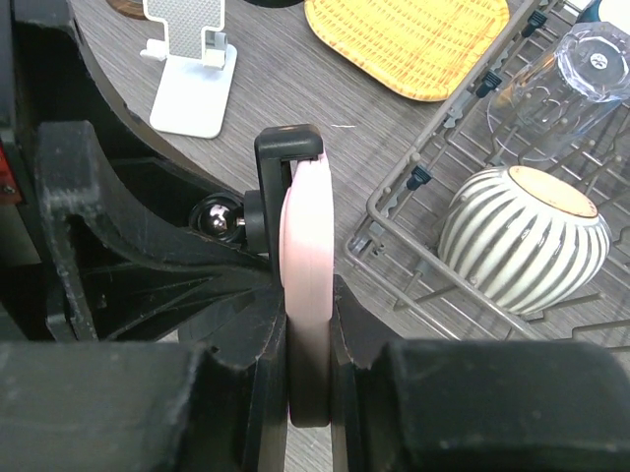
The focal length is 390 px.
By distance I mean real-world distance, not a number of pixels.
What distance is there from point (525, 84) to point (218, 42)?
0.278m

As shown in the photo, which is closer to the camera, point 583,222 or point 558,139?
point 583,222

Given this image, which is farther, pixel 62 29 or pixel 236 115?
pixel 236 115

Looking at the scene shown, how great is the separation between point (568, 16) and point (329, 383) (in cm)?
53.3

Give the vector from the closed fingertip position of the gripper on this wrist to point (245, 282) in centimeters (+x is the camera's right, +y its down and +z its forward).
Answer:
(-2.7, 0.2, 1.6)

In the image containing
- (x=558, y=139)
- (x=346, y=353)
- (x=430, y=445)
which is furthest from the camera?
(x=558, y=139)

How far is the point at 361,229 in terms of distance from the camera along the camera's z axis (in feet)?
1.006

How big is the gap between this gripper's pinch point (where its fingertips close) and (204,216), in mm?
51

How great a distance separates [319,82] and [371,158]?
10.0 cm

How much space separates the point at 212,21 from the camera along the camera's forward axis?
314 mm

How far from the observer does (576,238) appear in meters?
0.221

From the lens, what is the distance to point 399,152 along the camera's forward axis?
0.386m

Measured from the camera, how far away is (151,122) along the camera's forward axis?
35.6 centimetres

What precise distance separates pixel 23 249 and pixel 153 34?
373 millimetres

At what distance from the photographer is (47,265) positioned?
0.348 ft

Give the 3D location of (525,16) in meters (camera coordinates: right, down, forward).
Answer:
(0.140, -0.147, 0.255)

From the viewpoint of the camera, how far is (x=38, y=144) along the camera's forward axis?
7.5cm

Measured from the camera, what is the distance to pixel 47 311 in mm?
105

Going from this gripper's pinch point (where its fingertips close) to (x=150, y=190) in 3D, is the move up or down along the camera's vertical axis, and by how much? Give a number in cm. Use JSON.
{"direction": "up", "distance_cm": 3.5}

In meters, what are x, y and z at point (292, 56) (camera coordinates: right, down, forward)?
(-0.025, -0.189, 0.405)

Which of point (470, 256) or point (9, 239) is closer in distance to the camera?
point (9, 239)

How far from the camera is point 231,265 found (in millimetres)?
146

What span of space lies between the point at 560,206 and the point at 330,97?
0.248 m

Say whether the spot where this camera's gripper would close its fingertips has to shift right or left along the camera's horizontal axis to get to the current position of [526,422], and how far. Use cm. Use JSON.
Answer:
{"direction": "right", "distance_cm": 1.9}

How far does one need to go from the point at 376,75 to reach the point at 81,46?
327 mm

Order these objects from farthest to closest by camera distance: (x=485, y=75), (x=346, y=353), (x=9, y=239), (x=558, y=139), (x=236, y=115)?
(x=236, y=115)
(x=558, y=139)
(x=485, y=75)
(x=9, y=239)
(x=346, y=353)

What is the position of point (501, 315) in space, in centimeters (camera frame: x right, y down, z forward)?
(8.8, 3.8, 18.3)
